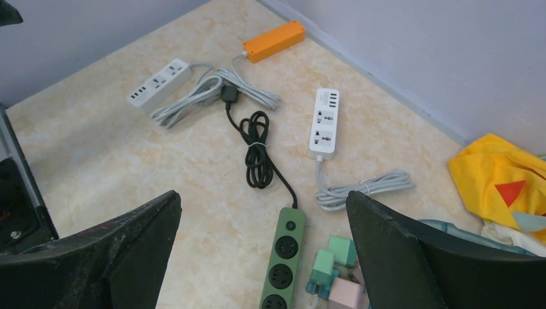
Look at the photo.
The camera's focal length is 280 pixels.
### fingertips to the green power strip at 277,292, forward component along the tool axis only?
3 cm.

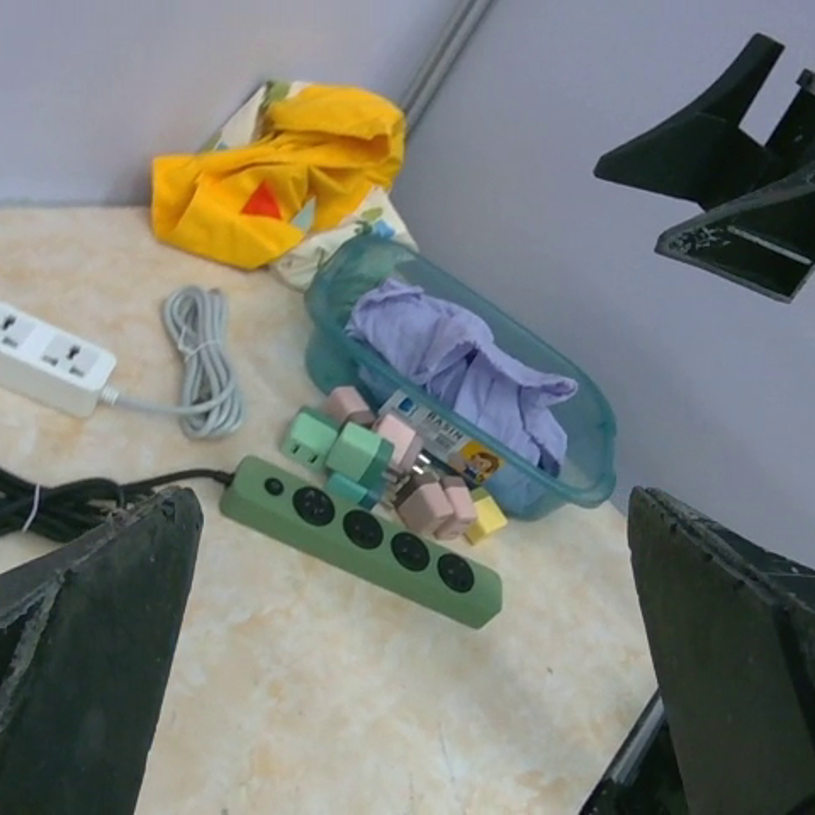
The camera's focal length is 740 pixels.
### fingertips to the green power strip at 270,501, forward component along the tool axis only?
23 cm.

